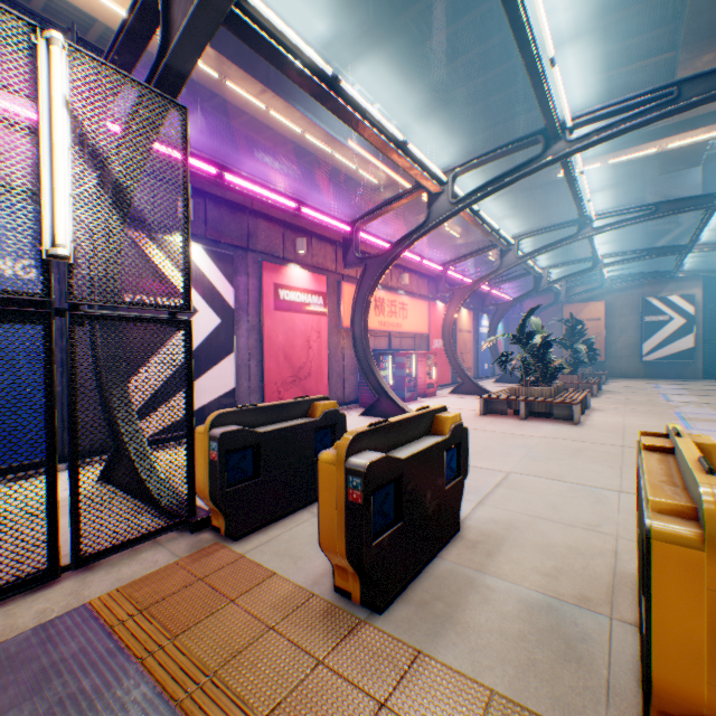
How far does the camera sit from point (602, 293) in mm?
26594

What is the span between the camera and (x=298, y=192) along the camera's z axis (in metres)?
11.1

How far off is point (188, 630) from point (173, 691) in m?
0.51

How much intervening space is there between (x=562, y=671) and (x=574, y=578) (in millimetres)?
1113

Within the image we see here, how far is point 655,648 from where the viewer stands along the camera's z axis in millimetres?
1645

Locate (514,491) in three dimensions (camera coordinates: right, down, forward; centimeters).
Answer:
(225, 193, 516)

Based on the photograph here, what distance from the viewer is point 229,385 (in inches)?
354

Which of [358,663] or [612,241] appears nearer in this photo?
[358,663]

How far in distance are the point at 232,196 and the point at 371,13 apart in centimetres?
1004

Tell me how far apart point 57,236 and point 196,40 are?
2871 mm

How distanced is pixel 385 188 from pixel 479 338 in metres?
12.7

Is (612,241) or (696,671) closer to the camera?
(696,671)

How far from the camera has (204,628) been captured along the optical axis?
2.65 m

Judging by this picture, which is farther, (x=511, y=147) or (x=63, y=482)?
(x=511, y=147)

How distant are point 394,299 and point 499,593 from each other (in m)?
12.9

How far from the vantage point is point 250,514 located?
4039 mm

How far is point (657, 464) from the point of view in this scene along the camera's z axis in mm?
2361

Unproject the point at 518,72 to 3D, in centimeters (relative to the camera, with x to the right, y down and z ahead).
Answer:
(768, -1367, 1712)

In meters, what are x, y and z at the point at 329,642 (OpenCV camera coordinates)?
(-0.20, 1.99, 2.50)

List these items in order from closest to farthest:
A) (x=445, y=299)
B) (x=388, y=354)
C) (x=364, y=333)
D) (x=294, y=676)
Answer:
(x=294, y=676), (x=364, y=333), (x=388, y=354), (x=445, y=299)

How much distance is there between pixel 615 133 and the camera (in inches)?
293

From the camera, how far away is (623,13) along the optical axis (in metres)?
14.1

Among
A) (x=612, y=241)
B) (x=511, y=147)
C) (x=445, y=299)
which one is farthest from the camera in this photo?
(x=612, y=241)
